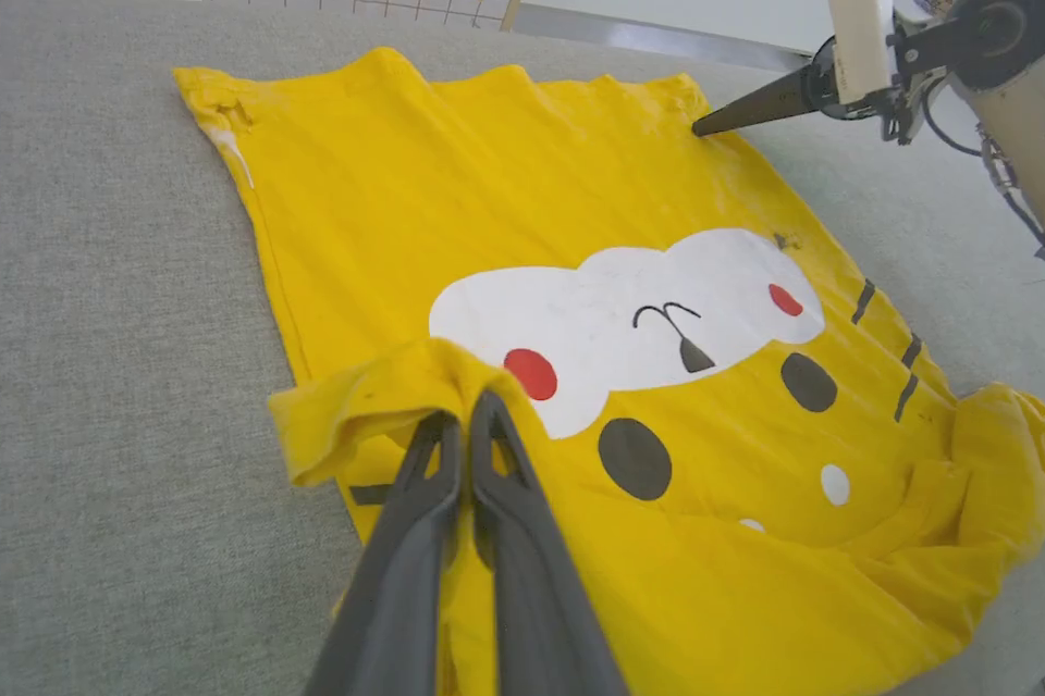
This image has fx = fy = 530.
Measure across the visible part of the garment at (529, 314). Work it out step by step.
True span ≈ 37.4 cm
Edges: (275, 81), (919, 672)
Span in the image = √((919 - 275)² + (672 - 81)²) = 874 px
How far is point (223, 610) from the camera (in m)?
0.15
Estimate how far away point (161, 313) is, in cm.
18.8
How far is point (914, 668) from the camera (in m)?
0.19
